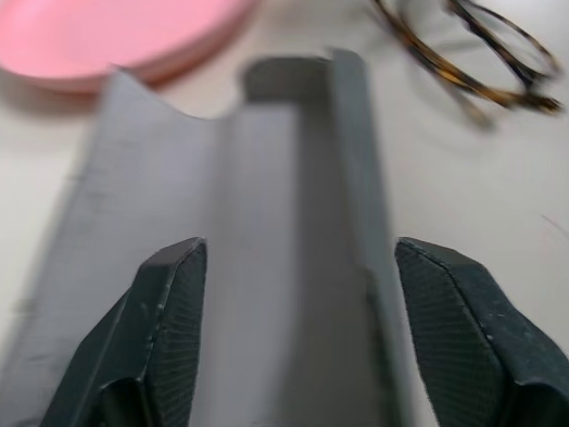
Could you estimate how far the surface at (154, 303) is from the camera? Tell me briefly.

Roughly 2.7 inches.

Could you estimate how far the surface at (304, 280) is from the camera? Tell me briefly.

Roughly 5.9 inches.

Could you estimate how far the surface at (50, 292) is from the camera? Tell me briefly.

Roughly 5.3 inches.

